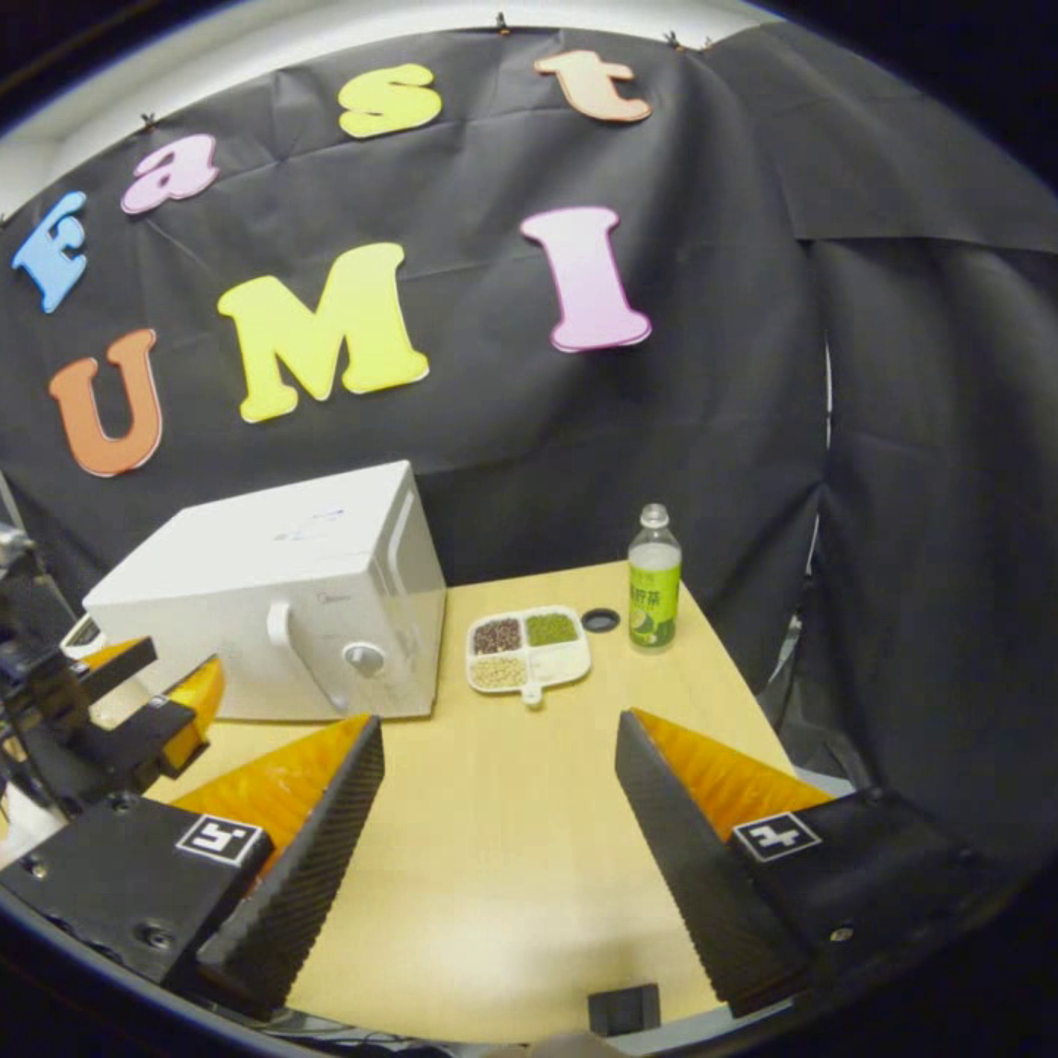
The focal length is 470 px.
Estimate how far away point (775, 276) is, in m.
0.623
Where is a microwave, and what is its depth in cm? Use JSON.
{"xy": [284, 578], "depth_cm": 41.2}
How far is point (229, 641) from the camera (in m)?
0.444
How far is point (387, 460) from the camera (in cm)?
81.6
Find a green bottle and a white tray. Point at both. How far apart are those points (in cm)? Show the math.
Green bottle: pixel (657, 548), depth ≈ 49.7 cm
White tray: pixel (559, 659), depth ≈ 58.0 cm
Gap in the image plane ≈ 18.8 cm
Depth gap = 58.0 − 49.7 = 8.3 cm
Straight-line distance = √(gap in the image plane² + depth gap²) = √(18.8² + 8.3²) = 20.6 cm
